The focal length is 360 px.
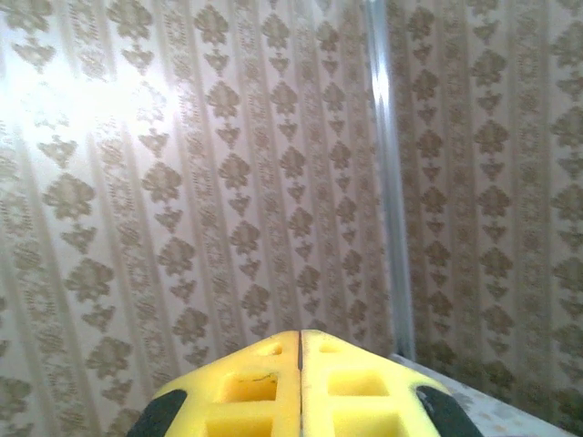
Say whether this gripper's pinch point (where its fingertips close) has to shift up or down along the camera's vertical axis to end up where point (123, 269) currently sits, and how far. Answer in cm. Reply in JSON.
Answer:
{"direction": "down", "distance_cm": 5.0}

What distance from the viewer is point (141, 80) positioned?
0.585m

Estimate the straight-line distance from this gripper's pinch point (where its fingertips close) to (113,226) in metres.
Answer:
0.567

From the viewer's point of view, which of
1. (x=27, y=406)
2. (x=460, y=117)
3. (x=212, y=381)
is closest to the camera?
(x=212, y=381)

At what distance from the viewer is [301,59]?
2.516 feet

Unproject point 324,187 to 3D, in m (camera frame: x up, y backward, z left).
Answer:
(0.075, -0.831, -0.070)

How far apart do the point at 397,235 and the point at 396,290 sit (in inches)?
6.33

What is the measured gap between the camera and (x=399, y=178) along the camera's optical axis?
3.016 ft

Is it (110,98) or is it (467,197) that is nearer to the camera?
(110,98)

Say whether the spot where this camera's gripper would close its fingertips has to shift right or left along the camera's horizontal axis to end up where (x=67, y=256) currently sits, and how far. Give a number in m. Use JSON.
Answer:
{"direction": "left", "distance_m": 0.351}

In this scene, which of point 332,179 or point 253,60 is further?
point 332,179

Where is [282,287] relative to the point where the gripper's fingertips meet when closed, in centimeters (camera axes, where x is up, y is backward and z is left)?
(-11.5, -68.6, 2.8)

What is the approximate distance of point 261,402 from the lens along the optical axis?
61mm

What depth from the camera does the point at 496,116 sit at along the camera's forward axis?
2.306ft

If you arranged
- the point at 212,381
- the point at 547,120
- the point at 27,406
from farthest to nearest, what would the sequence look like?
1. the point at 547,120
2. the point at 27,406
3. the point at 212,381

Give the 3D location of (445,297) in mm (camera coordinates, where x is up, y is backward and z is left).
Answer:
(-196, -885, -379)

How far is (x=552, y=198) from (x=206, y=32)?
0.709 metres

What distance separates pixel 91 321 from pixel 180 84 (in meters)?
0.427

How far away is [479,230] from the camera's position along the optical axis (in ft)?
2.558

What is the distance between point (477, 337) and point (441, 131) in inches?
19.42

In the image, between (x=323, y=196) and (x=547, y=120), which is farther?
(x=323, y=196)

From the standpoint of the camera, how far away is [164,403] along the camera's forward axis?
6.0 centimetres

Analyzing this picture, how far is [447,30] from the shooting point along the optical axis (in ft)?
2.435

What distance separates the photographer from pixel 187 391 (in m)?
0.064

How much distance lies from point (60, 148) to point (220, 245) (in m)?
0.306

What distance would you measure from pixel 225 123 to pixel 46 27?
298mm

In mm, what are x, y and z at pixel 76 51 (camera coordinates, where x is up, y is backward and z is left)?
(253, -529, 328)
